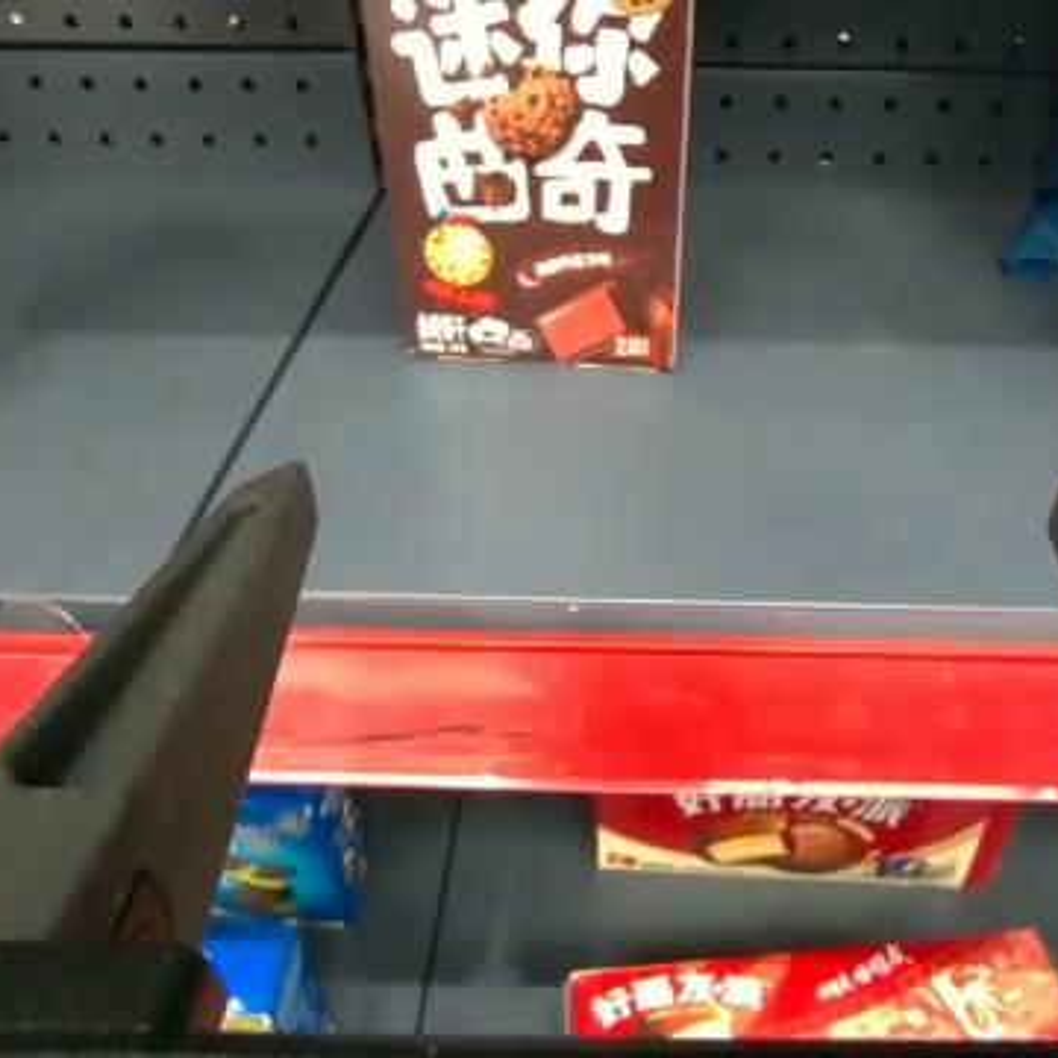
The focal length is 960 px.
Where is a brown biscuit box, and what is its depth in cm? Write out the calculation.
Position in the image: (530, 89)
Edge pixels: (386, 185), (683, 185)
Size in pixels = 683 - 386 = 297 px
Physical size: about 9.2 cm
Distance = focal length * physical size / size in pixels = 960 * 9.2 / 297 = 29.7 cm
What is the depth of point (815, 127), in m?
0.45
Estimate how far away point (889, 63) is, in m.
0.44
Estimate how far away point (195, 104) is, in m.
0.44
